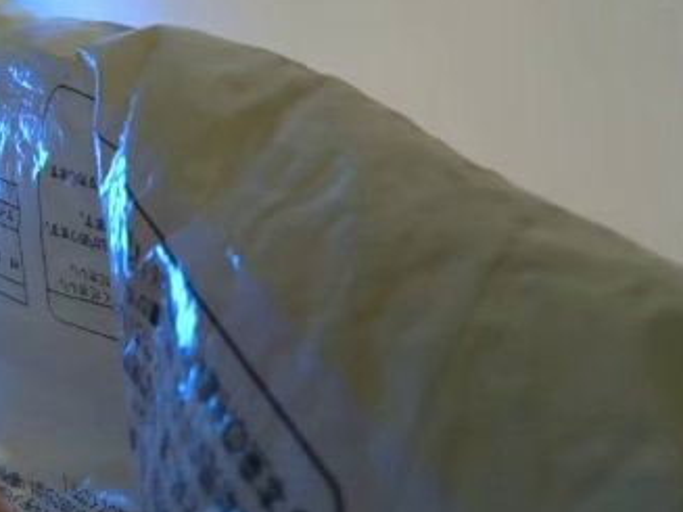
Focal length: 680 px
How far does point (x=579, y=197) lie from the point of view of this shot? Tell me briefly.
Answer:
Maybe 0.219 m.
Checking: how far is point (x=339, y=47) from my camera right now? Answer in a sentence.
Answer:
The camera is 0.203 m from point (x=339, y=47).
How far is point (x=126, y=19) from me, looking through this camera? Tell me briefly.
Answer:
Maybe 0.205 m.
Camera-to-point (x=452, y=78) range? Tell me briefly.
Answer:
Maybe 0.205 m.
What's the depth to point (x=642, y=97)? Answer in a sentence.
Answer:
The camera is 0.199 m from point (x=642, y=97).
